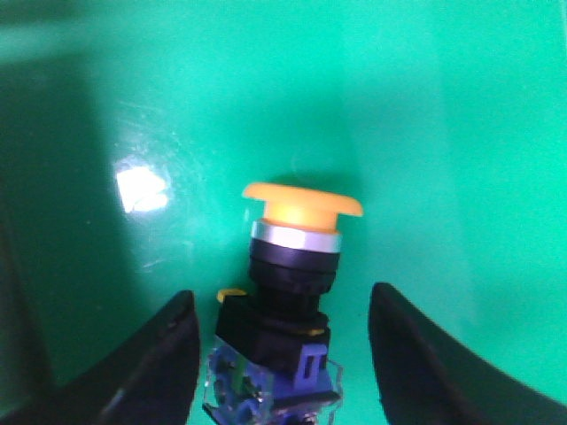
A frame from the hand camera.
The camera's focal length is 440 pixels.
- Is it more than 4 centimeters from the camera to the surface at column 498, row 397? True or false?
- true
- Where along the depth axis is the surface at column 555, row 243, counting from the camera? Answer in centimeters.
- 18 centimeters
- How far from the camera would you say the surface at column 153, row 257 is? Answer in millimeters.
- 137 millimeters
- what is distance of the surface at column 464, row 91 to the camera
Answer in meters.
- 0.16 meters
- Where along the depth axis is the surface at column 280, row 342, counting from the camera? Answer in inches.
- 4 inches
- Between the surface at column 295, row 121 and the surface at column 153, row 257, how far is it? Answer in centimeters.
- 6 centimeters
